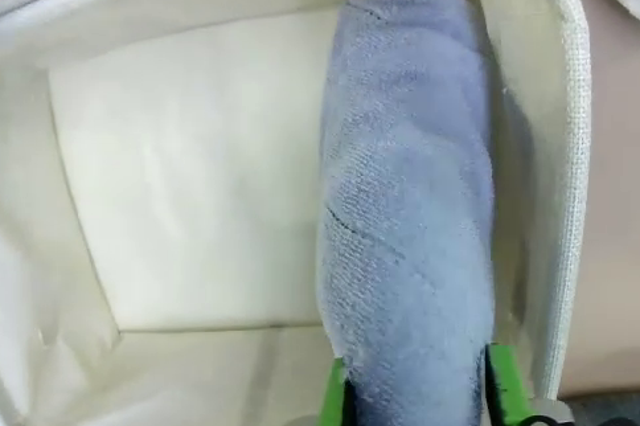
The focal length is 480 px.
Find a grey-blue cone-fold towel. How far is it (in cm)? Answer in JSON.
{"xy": [407, 226], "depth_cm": 12.9}
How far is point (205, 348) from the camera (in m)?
0.296
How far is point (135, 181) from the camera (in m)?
0.275
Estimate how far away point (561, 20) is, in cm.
11.5
